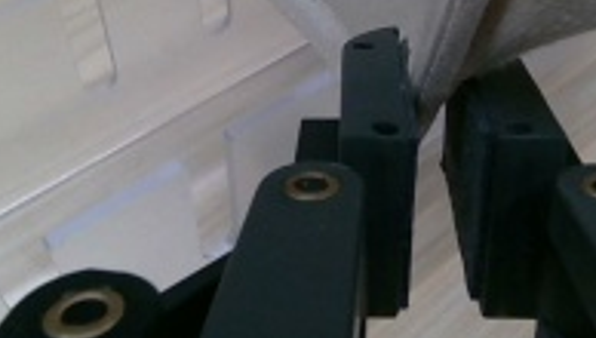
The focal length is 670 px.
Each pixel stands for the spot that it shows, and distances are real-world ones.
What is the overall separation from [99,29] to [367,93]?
115 millimetres

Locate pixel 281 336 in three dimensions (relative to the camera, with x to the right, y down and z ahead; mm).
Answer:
(-1, 14, 58)

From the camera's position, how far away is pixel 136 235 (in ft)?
0.660

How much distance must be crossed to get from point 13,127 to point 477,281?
0.144m

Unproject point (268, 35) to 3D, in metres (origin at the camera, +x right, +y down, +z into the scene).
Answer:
(-0.010, -0.046, 0.229)

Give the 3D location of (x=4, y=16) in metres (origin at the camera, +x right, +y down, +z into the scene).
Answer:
(-0.069, -0.037, 0.165)

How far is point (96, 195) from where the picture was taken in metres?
0.208

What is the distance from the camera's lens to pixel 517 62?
0.100 m

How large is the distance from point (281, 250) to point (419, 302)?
0.130 m

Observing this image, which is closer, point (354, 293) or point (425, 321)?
point (354, 293)

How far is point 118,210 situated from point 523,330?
12.1 cm

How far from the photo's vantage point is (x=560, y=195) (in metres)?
0.075

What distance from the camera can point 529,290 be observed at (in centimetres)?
8.7

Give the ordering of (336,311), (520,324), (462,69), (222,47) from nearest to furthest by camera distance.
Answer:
(336,311) → (462,69) → (520,324) → (222,47)

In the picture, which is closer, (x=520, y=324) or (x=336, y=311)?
(x=336, y=311)

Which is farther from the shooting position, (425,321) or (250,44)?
(250,44)

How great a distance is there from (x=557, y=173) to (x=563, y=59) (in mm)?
171

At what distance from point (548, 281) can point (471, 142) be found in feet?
0.066

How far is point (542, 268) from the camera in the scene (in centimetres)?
8.5

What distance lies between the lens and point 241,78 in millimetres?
231

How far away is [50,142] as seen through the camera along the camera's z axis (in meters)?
0.201

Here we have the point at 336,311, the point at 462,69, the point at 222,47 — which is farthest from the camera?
the point at 222,47

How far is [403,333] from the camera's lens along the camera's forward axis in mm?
186
